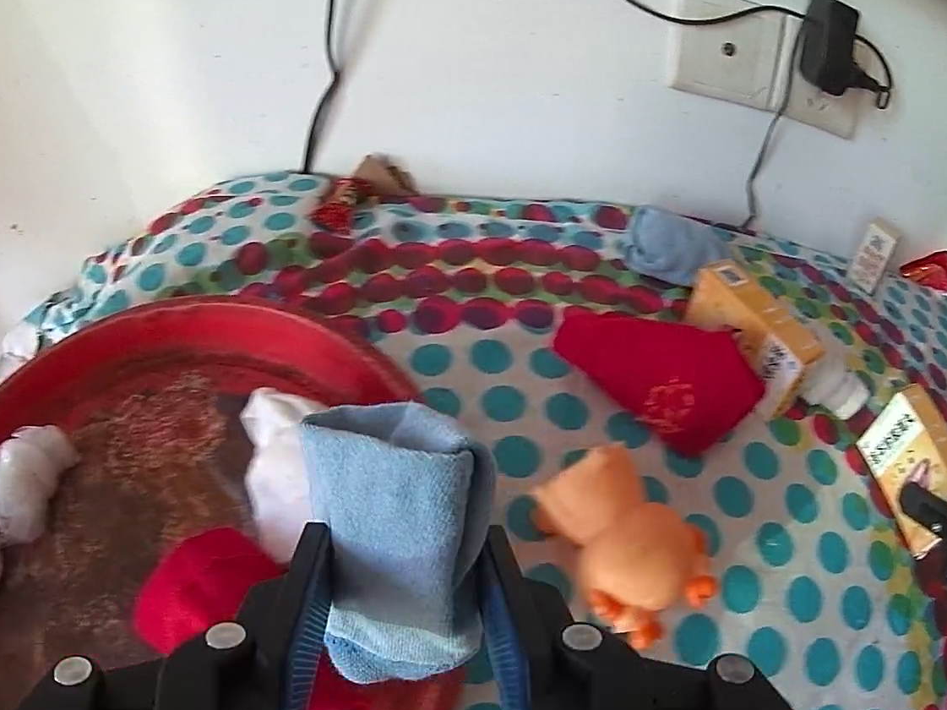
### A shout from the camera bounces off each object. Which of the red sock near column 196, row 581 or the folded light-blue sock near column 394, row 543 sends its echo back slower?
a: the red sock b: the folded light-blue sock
a: the red sock

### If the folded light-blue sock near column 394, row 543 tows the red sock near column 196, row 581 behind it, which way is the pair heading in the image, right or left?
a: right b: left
a: right

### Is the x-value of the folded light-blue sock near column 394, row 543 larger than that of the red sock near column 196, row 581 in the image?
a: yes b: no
a: yes

